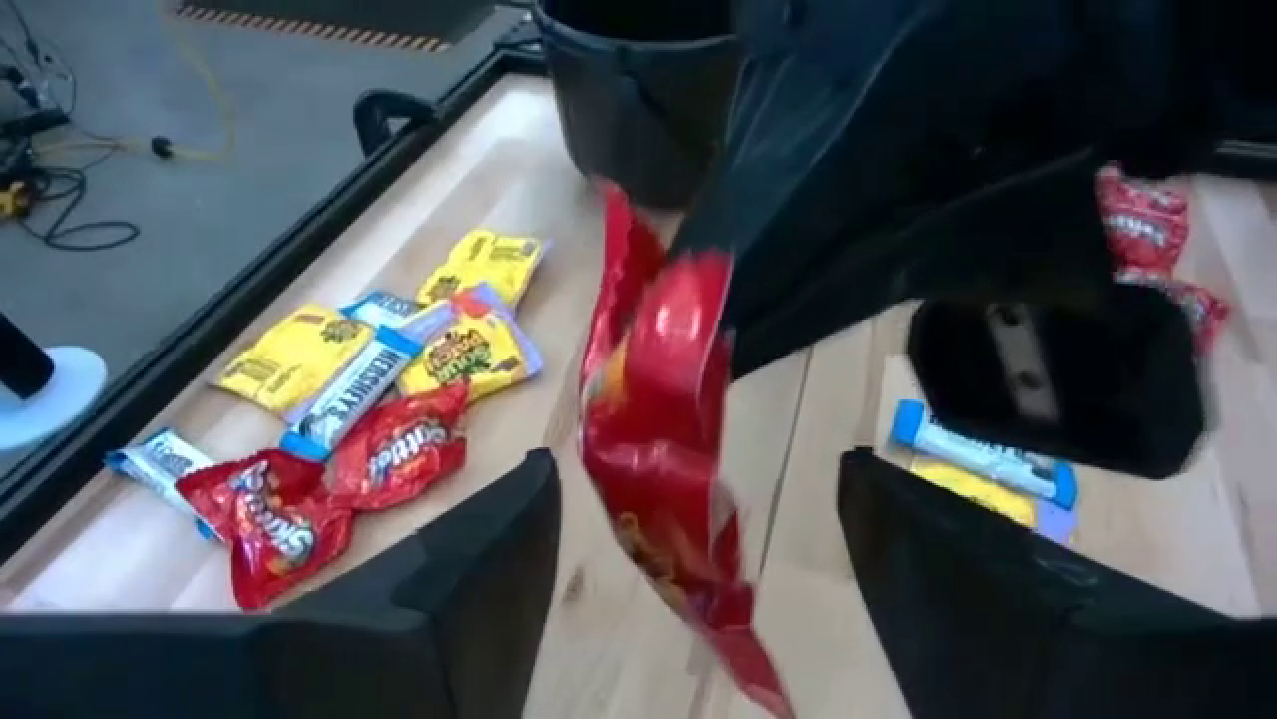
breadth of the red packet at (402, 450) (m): 0.069
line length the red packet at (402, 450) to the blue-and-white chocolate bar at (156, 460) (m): 0.133
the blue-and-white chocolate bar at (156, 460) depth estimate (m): 0.343
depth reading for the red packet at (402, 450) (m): 0.342
